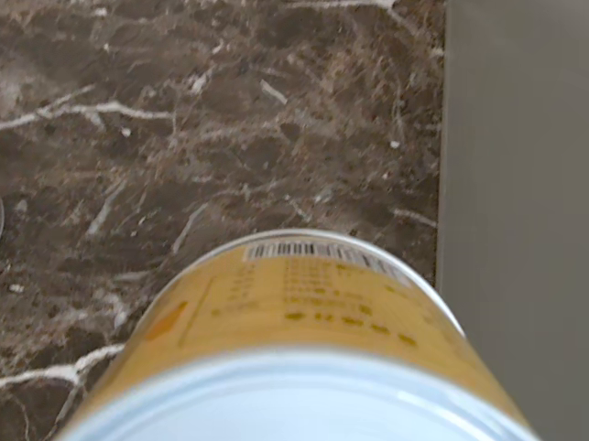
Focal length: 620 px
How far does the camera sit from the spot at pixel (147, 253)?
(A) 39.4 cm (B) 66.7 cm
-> (A)
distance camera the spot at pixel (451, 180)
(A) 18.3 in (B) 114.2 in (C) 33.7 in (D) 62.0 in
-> (A)
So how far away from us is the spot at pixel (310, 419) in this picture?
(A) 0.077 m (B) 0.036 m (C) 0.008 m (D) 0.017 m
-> (A)
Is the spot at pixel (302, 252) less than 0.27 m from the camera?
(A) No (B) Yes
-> (B)
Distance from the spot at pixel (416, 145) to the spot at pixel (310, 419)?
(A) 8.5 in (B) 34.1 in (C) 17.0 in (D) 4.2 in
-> (C)
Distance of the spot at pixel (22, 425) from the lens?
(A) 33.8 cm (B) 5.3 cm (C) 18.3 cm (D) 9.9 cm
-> (A)
